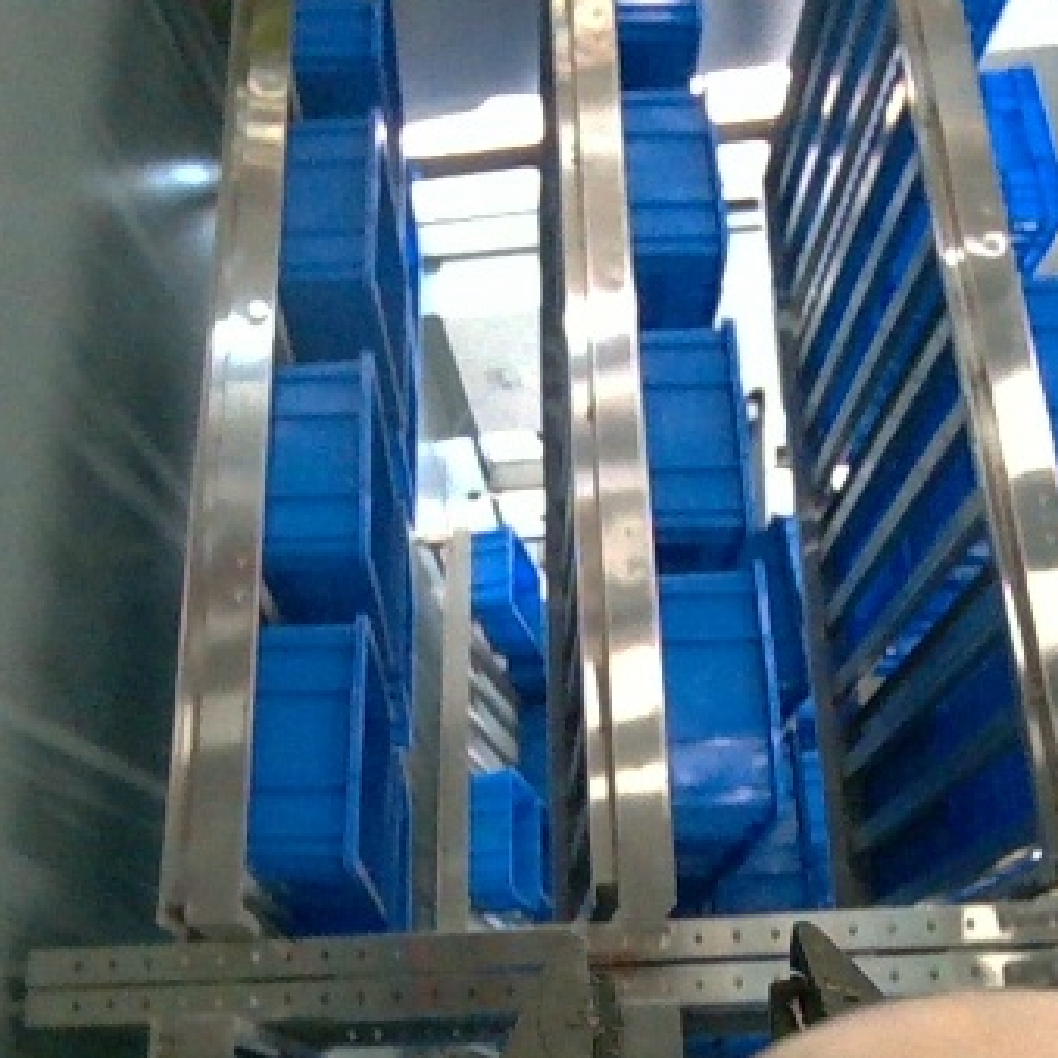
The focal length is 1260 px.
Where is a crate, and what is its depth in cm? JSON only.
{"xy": [700, 491], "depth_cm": 177.5}
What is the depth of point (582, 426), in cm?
176.4
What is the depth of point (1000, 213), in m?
1.801
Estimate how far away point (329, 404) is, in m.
1.881
